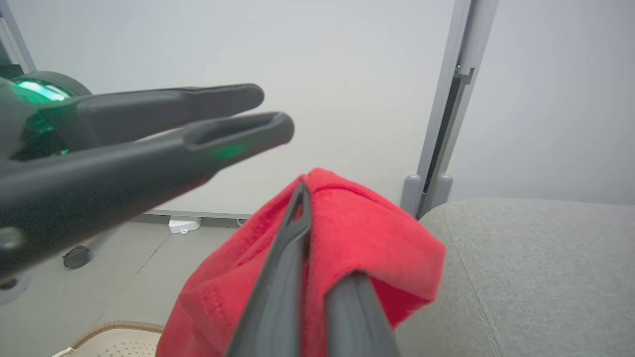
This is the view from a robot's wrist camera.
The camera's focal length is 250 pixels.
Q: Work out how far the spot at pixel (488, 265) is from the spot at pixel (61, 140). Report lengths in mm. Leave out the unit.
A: 356
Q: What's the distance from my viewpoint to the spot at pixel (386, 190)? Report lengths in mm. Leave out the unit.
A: 659
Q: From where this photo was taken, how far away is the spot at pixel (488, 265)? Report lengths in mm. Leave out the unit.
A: 265
